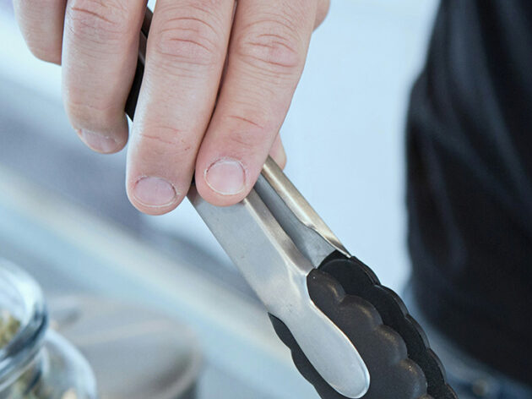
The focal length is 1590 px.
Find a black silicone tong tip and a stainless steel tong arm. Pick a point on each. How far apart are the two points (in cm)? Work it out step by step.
Black silicone tong tip: at (391, 363), depth ≈ 37.8 cm
Stainless steel tong arm: at (285, 286), depth ≈ 39.4 cm
Offset across the image ≈ 3.1 cm
Depth offset = 39.4 − 37.8 = 1.6 cm
Total distance = √(offset across the image² + depth offset²) = √(3.1² + 1.6²) = 3.5 cm
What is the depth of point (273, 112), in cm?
41.6
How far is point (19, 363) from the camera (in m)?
0.476
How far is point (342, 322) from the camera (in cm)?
38.3
